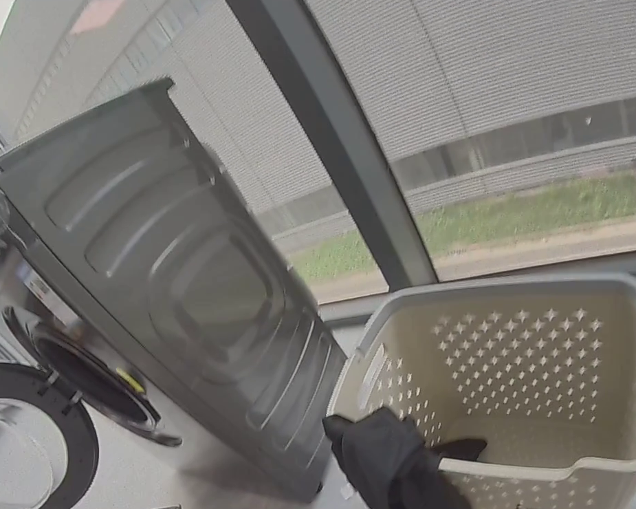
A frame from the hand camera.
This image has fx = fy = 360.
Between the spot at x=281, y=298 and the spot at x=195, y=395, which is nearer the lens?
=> The spot at x=195, y=395
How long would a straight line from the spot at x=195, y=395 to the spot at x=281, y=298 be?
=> About 288 mm
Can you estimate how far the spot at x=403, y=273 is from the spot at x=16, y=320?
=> About 874 mm
